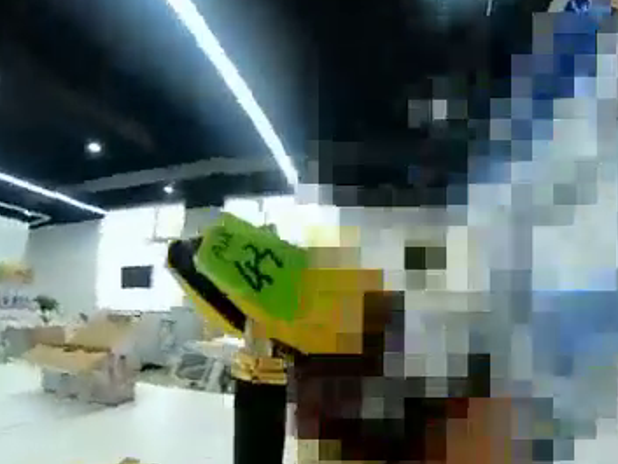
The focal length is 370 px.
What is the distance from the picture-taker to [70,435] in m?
0.463

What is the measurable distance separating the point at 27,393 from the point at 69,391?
0.118 m

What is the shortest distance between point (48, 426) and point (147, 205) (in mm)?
5548

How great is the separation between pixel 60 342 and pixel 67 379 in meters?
0.137

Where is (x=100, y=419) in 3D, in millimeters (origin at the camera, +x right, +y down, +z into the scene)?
(-402, 365, 573)

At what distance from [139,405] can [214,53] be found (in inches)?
86.33

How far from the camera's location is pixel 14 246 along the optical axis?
385.9 centimetres

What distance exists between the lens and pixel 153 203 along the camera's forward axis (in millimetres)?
5513

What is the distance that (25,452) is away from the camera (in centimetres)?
35.3

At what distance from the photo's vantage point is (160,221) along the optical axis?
5.428 meters

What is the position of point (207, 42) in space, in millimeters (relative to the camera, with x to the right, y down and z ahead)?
(-572, -1223, 2069)

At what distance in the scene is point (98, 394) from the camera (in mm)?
678

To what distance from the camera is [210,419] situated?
681mm

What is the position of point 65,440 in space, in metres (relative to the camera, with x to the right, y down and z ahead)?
(-0.390, 0.337, 0.436)

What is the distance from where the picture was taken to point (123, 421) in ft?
1.949

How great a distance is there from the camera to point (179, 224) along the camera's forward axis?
5.414 metres
